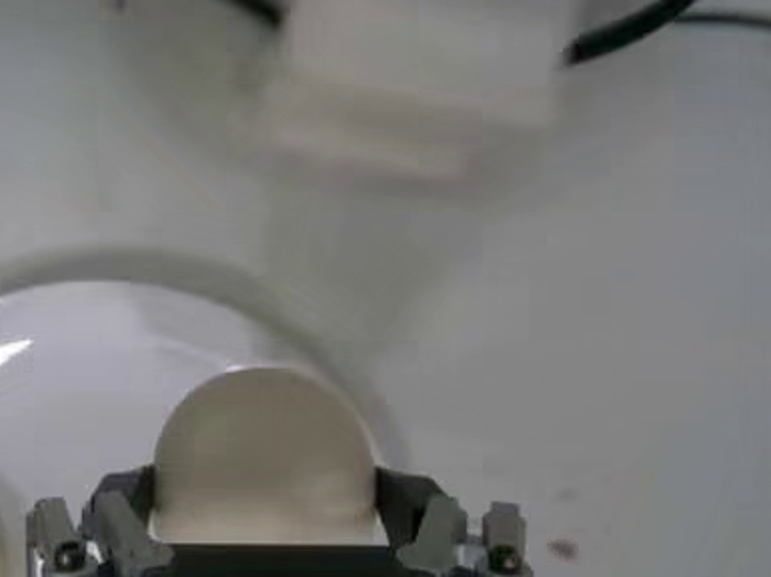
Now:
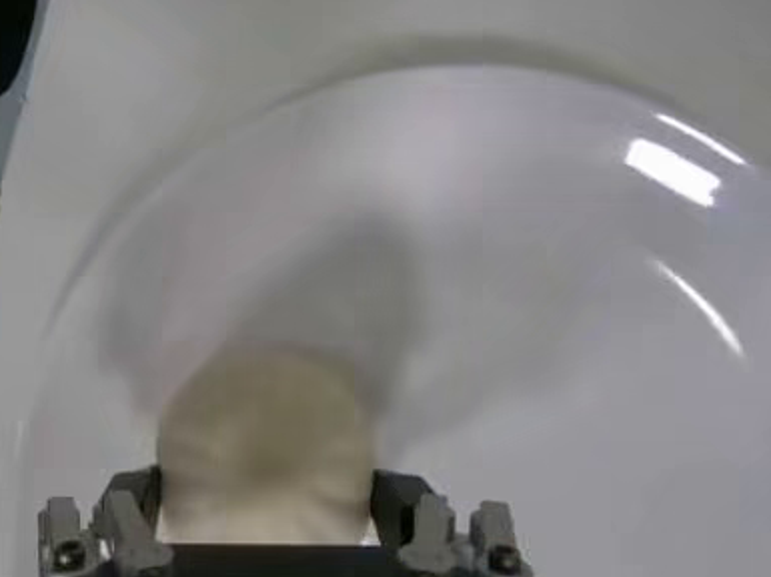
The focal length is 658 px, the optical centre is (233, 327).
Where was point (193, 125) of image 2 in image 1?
out of view
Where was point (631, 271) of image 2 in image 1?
hidden
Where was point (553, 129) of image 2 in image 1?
[136, 316]
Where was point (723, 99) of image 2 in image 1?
[262, 278]
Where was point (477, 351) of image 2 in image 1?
[113, 471]
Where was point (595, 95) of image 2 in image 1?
[156, 294]
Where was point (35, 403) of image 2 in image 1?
out of view
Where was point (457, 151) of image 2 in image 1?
[75, 336]
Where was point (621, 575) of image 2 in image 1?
out of view
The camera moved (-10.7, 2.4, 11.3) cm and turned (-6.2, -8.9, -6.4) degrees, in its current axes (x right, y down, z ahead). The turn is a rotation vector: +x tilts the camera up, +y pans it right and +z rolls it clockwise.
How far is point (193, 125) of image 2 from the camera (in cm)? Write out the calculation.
In image 1: out of view, so can't triangulate
Estimated depth ≈ 25.9 cm
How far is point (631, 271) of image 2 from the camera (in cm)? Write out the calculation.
In image 1: hidden, so can't triangulate
Estimated depth ≈ 23.8 cm
